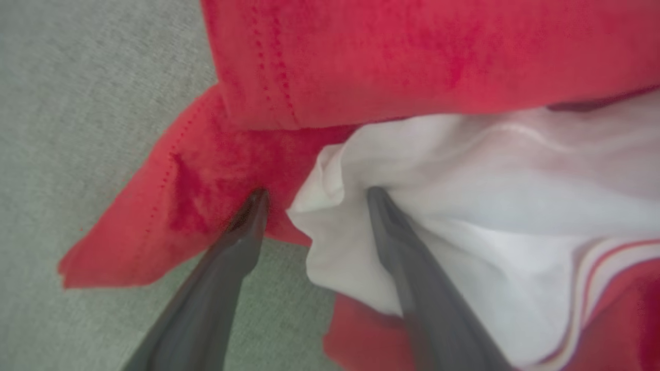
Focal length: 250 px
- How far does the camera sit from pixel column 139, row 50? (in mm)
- 79 mm
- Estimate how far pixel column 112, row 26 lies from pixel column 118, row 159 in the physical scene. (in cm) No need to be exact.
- 4 cm
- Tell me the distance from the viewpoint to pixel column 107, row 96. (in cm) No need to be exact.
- 8 cm
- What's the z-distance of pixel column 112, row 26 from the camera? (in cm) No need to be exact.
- 8 cm
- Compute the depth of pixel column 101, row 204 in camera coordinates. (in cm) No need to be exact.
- 9 cm
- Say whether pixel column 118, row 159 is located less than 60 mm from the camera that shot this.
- no
